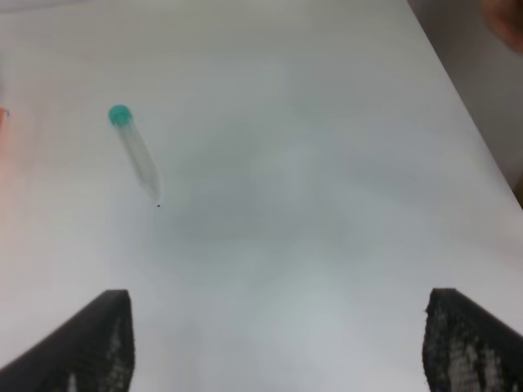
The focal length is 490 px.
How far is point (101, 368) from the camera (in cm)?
11.1
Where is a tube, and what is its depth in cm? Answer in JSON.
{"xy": [136, 153], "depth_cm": 48.3}
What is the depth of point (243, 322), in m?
0.38
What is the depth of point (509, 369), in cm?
9.9
